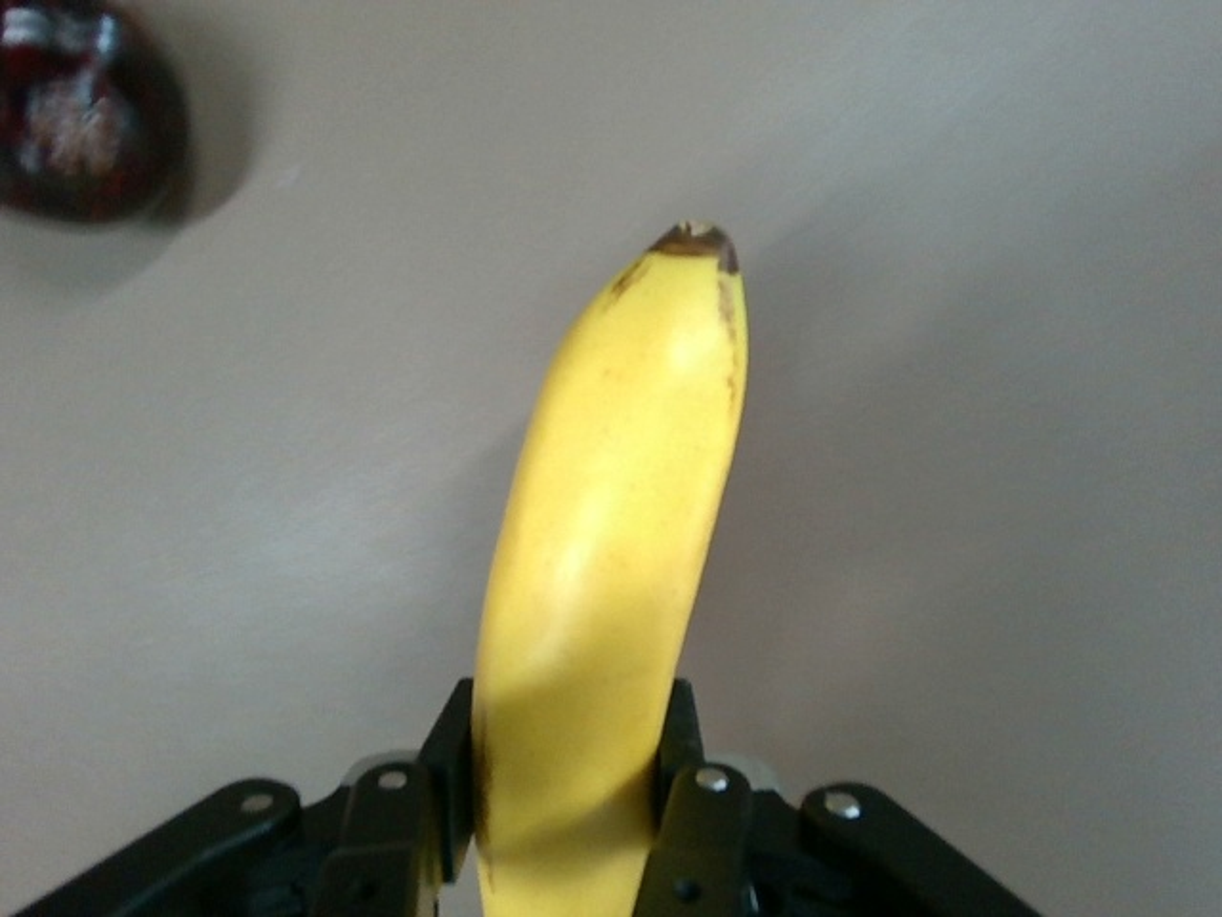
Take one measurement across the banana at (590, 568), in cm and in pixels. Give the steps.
Actual span: about 3.5 cm
Edge pixels: (497, 549), (695, 590)
Apparent span = sqrt((695 - 497)^2 + (590 - 549)^2) = 202 px
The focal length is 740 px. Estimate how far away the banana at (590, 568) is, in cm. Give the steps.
Distance = focal length * actual span / apparent span = 740 * 3.5 / 202 = 12.8 cm
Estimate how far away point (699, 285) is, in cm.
12.0
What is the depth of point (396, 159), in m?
0.22
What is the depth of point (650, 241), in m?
0.22
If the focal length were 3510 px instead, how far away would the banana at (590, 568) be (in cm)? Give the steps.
Distance = focal length * actual span / apparent span = 3510 * 3.5 / 202 = 60.8 cm
